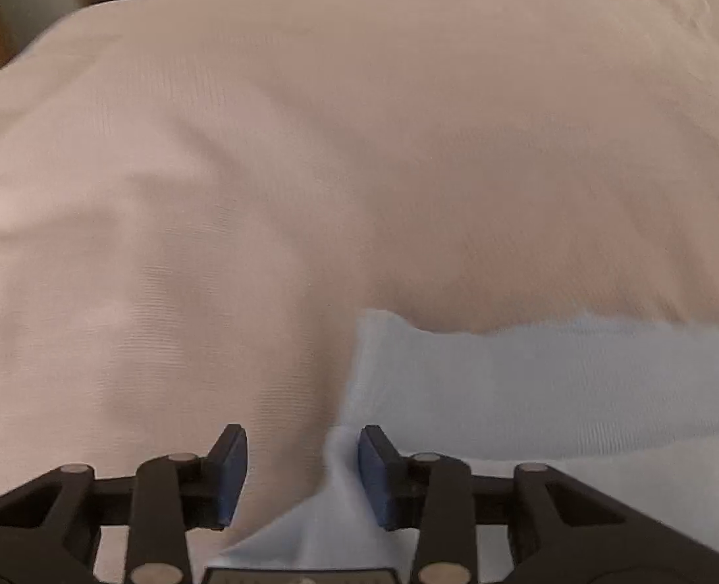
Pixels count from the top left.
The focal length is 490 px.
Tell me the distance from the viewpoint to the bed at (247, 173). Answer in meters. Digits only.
0.272
